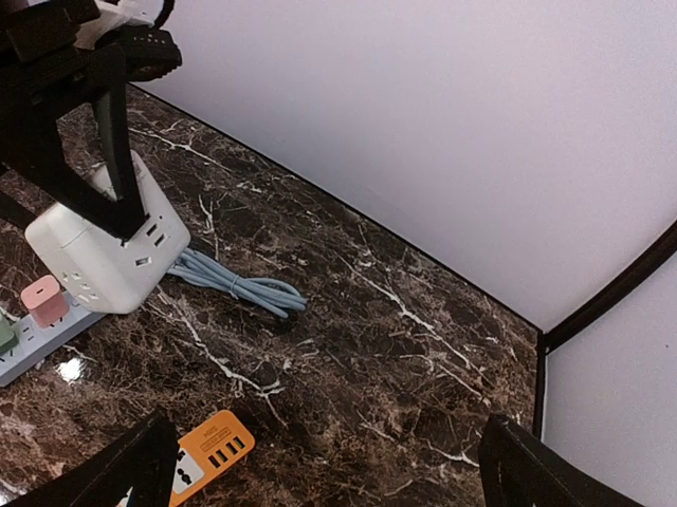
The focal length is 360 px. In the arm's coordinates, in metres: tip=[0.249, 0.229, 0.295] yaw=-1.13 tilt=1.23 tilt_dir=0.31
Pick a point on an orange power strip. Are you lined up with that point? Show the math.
Orange power strip: pixel (219, 443)
Spot straight below the gripper: (226, 499)
Gap right in the image ≈ -0.015 m
Gap up in the image ≈ 0.051 m
Image right, in the arm's axes = (cos(yaw), sin(yaw)) = (cos(-1.13), sin(-1.13)) = (0.427, -0.904)
Image up, in the arm's axes = (-sin(yaw), cos(yaw)) = (0.904, 0.427)
Move = gap right * image right + gap up * image up = -0.015 * (0.427, -0.904) + 0.051 * (0.904, 0.427) = (0.040, 0.035) m
Target = tip + move = (0.249, 0.229) + (0.040, 0.035) = (0.289, 0.264) m
Distance to move = sqrt(0.040^2 + 0.035^2) = 0.053 m
Lined up (within 0.02 m)? 0.053 >= 0.02, so no
